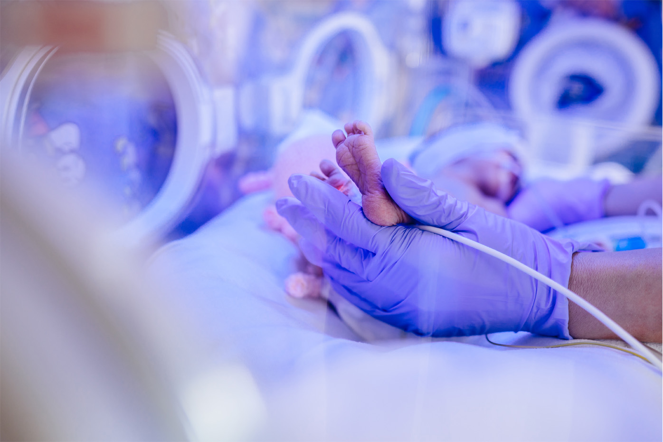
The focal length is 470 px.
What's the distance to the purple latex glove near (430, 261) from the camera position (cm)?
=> Around 28.7 cm.
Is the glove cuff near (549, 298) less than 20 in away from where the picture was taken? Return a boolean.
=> true
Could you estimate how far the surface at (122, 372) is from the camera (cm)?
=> It's about 22.2 cm away.
